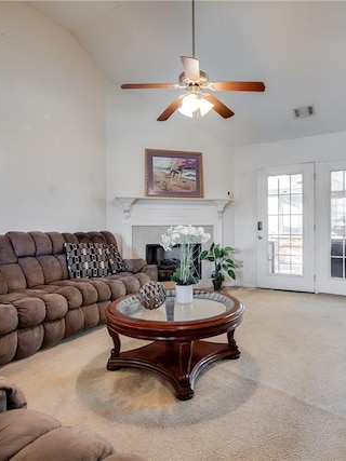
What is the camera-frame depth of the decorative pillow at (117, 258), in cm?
399.2
